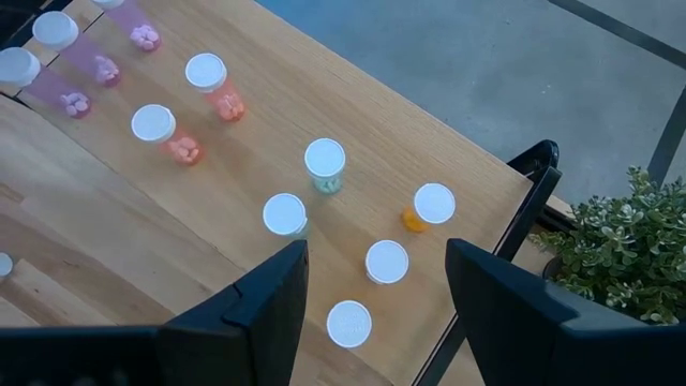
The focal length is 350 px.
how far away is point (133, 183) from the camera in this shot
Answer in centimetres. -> 28.1 centimetres.
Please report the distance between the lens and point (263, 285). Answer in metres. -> 0.073 metres.
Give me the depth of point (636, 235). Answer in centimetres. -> 26.8 centimetres.
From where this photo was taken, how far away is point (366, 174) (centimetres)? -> 28.7 centimetres.
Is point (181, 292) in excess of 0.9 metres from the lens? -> No.
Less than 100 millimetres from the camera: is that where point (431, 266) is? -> No.
